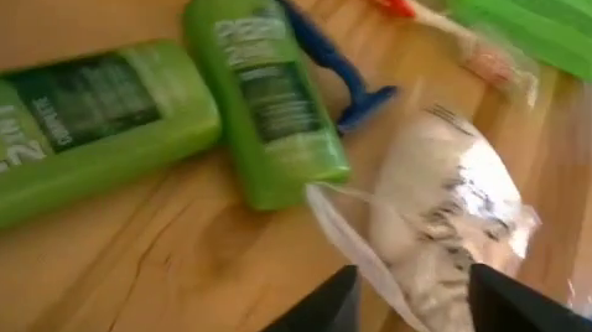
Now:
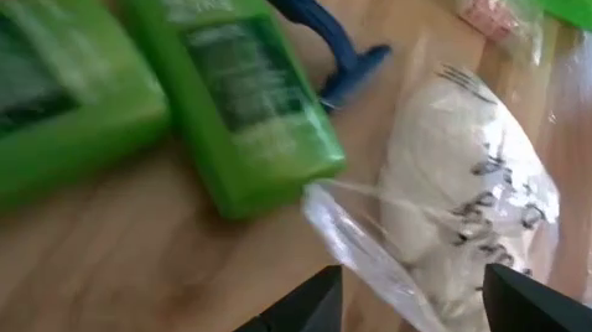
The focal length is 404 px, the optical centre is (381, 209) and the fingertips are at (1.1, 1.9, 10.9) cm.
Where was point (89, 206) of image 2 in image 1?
[156, 191]
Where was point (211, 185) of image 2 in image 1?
[245, 180]
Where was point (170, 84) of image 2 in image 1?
[223, 106]
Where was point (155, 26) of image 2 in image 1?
[217, 66]
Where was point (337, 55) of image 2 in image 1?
[352, 92]
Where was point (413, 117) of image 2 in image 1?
[403, 142]
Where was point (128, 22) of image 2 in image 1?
[199, 63]
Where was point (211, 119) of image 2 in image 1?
[249, 133]
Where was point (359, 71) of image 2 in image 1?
[368, 105]
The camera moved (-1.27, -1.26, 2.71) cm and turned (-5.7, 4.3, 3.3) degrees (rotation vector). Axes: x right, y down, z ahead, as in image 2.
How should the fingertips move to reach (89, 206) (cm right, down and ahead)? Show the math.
Same point in image 1: (156, 191)
Lens distortion: small
With the camera's turn undone = (156, 191) rotated by (5.7, -4.3, -3.3) degrees = (111, 163)
Parallax in y = 163 - 206 = -43 px
Pixels from centre = 163 - 209 = -46 px
Depth = (focal length * move down - pixels from centre * move ahead) / parallax = (404 * (-1.26) - (-46) * 2.71) / (-43) = (-509.04 - (-124.66)) / (-43) = -384.38 / (-43) = 8.9 cm
Right of the camera = (x - centre x) * depth / focal length = (89 - 381) * 8.9 / 404 = -6.4 cm
Down from the camera = (y - centre y) * depth / focal length = (206 - 209) * 8.9 / 404 = -0.1 cm
Offset = (right, down, depth) - fingertips = (-6.4, -0.1, 8.9) - (1.1, 1.9, 10.9) = (-7.5, -2.0, -2.0) cm
Between the fingers? no
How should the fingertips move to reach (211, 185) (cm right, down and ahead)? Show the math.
Same point in image 1: (245, 180)
Lens distortion: small
With the camera's turn undone = (245, 180) rotated by (5.7, -4.3, -3.3) degrees = (206, 147)
Parallax in y = 147 - 185 = -38 px
Pixels from centre = 147 - 209 = -62 px
Depth = (focal length * move down - pixels from centre * move ahead) / parallax = (404 * (-1.26) - (-62) * 2.71) / (-38) = (-509.04 - (-168.02)) / (-38) = -341.02 / (-38) = 9.0 cm
Right of the camera = (x - centre x) * depth / focal length = (211 - 381) * 9.0 / 404 = -3.8 cm
Down from the camera = (y - centre y) * depth / focal length = (185 - 209) * 9.0 / 404 = -0.5 cm
Offset = (right, down, depth) - fingertips = (-3.8, -0.5, 9.0) - (1.1, 1.9, 10.9) = (-4.9, -2.4, -1.9) cm
Between the fingers? no
